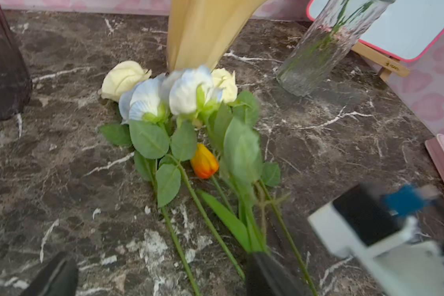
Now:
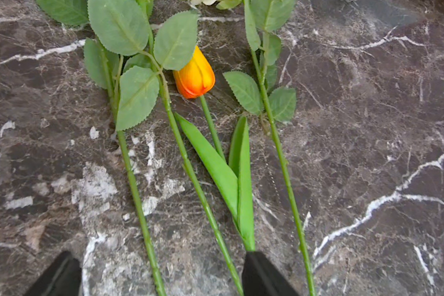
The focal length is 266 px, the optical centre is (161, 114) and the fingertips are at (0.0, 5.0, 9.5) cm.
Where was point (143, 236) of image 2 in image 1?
[189, 277]
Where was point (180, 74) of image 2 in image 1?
[195, 163]
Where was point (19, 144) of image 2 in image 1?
[104, 222]
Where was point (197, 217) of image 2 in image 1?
[225, 261]
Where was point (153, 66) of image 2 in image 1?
[174, 161]
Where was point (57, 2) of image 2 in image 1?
[115, 133]
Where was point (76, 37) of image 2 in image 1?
[128, 151]
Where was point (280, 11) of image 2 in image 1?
[252, 114]
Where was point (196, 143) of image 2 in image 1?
[214, 208]
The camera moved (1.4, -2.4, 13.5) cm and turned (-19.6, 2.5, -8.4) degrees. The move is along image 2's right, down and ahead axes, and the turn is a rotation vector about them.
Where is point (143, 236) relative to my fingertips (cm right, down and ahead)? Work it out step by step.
Match in image 1: (189, 277)
Lens distortion: small, but non-square pixels can throw off triangulation
Depth by eye ≈ 20.4 cm
Right of the camera ≈ -1.4 cm
Down from the camera ≈ 8.8 cm
Offset = (right, down, depth) - fingertips = (-1.4, 8.8, 20.4) - (0.0, 5.0, 9.5) = (-1.4, 3.8, 10.9) cm
Between the fingers? no
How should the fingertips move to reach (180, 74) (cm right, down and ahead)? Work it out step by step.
Match in image 1: (195, 163)
Lens distortion: small
Without the rotation = (195, 163) rotated by (19.6, -2.5, 8.4) degrees = (182, 75)
Shift in x = 182 - 180 = 2 px, too small to triangulate
Depth by eye ≈ 22.5 cm
Right of the camera ≈ 1.6 cm
Down from the camera ≈ -3.2 cm
Offset = (right, down, depth) - fingertips = (1.6, -3.2, 22.5) - (0.0, 5.0, 9.5) = (1.6, -8.2, 13.0) cm
Between the fingers? no
